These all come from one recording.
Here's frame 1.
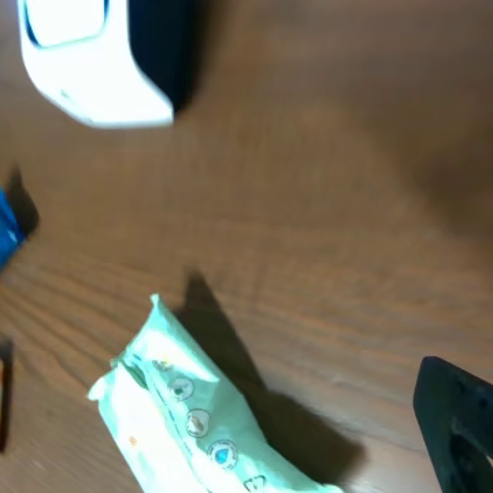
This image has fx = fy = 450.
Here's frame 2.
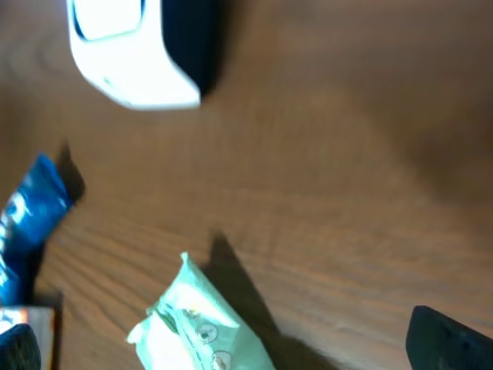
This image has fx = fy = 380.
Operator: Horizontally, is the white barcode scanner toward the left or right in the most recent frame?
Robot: Left
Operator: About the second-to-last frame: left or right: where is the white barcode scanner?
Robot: Left
